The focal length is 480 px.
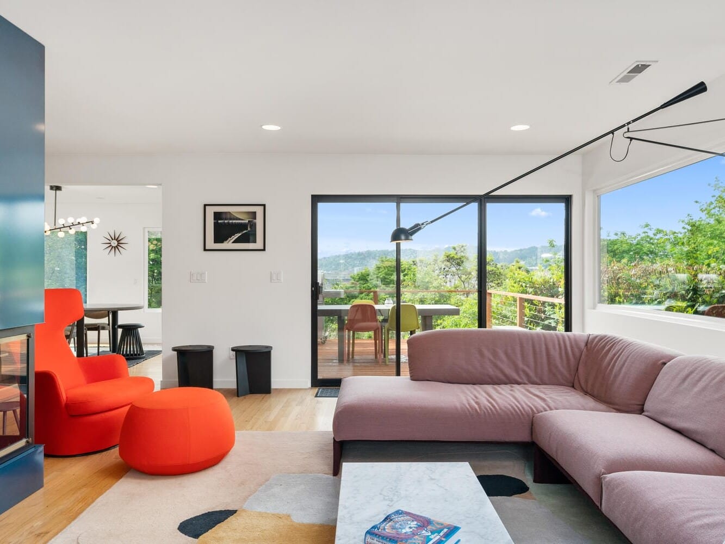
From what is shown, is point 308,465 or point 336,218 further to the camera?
point 336,218

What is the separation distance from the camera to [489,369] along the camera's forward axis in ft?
11.2

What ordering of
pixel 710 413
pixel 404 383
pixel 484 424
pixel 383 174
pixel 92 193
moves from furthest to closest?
pixel 92 193 > pixel 383 174 > pixel 404 383 > pixel 484 424 > pixel 710 413

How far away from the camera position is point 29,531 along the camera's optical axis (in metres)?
2.18

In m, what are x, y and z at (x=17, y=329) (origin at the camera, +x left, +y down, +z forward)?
(1.80, 0.30, 2.52)

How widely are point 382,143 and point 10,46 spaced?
2947mm

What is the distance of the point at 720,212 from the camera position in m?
3.23

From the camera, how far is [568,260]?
5.12 meters

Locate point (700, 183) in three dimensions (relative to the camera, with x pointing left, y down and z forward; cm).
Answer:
(-239, -63, 342)

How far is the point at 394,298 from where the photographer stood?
5176 millimetres

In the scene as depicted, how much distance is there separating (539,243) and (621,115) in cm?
170

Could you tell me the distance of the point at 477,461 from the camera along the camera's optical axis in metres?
3.00

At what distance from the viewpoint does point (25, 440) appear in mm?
2605

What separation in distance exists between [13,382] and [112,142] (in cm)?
274

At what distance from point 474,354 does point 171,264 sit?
3253 millimetres

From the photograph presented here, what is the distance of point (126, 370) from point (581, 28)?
3.76 metres

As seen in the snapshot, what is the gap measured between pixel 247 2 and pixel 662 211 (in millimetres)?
3407

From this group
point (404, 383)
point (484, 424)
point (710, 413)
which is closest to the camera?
point (710, 413)

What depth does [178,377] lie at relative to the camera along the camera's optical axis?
4910 mm

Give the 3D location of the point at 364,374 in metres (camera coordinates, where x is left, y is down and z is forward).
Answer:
(-0.02, 1.08, 5.12)

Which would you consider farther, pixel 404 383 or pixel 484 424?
pixel 404 383

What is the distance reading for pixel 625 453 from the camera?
6.71ft

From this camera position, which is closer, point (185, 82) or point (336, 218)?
point (185, 82)
